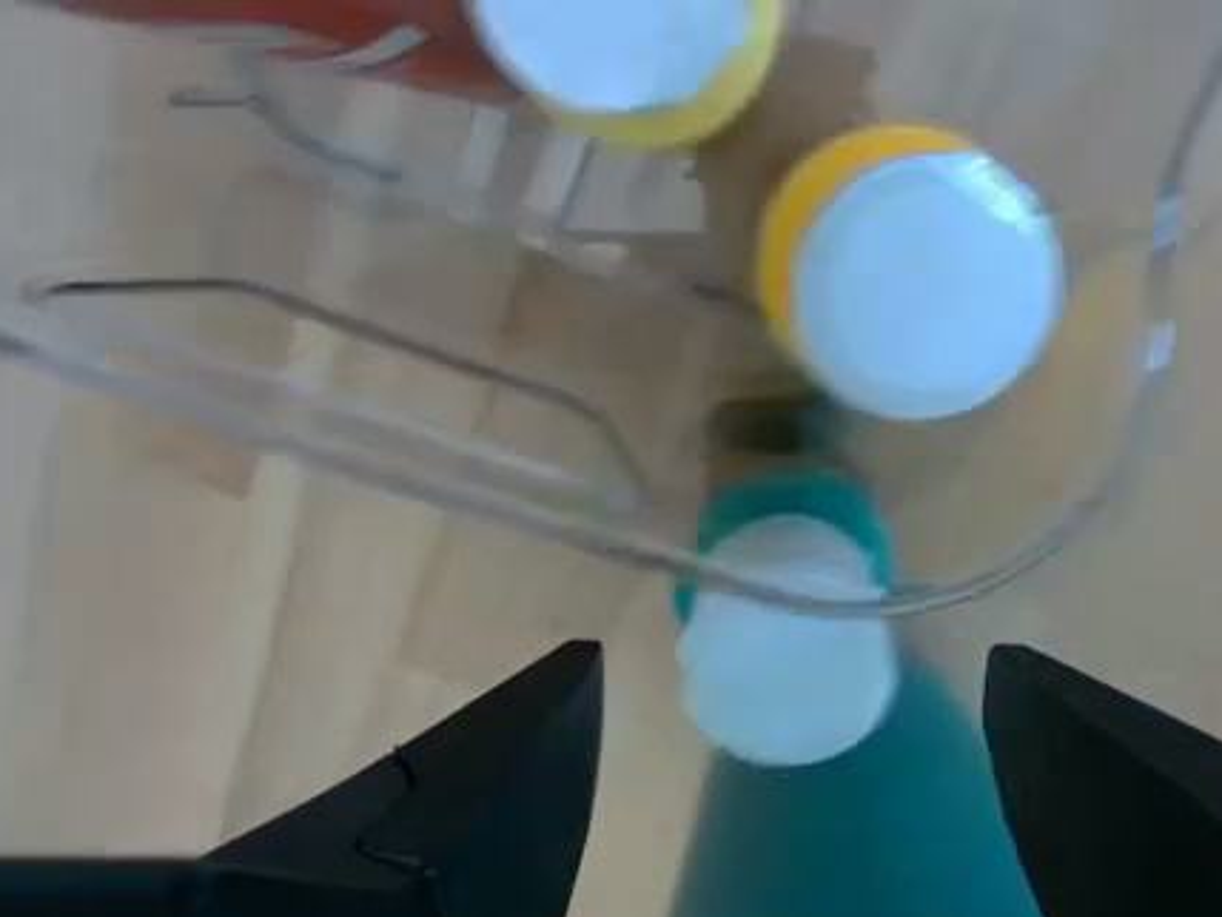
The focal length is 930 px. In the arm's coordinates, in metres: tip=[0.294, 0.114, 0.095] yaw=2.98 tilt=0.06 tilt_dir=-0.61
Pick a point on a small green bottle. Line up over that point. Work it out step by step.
Small green bottle: at (784, 642)
Spot straight below the gripper: (790, 663)
Gap right in the image ~ 0.000 m
Gap up in the image ~ 0.003 m
Image right, in the arm's axes = (cos(yaw), sin(yaw)) = (cos(2.98), sin(2.98)) = (-0.987, 0.161)
Image up, in the arm's axes = (-sin(yaw), cos(yaw)) = (-0.161, -0.987)
Move = gap right * image right + gap up * image up = 0.000 * (-0.987, 0.161) + 0.003 * (-0.161, -0.987) = (0.000, -0.003) m
Goal = tip + move = (0.294, 0.114) + (0.000, -0.003) = (0.294, 0.111) m
Length of the move = sqrt(0.000**2 + (-0.003)**2) = 0.003 m
Already lined up (within 0.02 m)? 0.003 < 0.02, so yes
